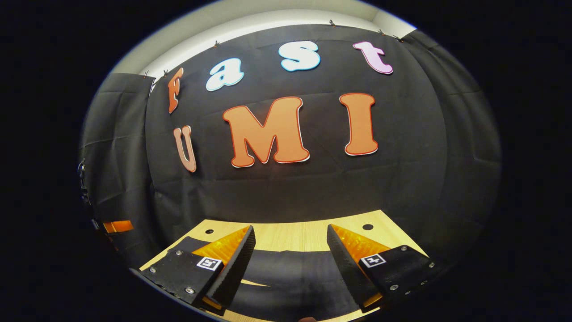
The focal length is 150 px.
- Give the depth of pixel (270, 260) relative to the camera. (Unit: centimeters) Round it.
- 45 centimeters
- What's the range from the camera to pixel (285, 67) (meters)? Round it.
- 0.51 meters
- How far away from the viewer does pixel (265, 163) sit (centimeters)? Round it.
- 63 centimeters
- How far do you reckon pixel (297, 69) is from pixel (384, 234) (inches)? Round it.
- 37 inches
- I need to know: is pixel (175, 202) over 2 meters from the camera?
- No
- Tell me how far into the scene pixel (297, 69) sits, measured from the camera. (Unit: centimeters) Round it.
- 51 centimeters
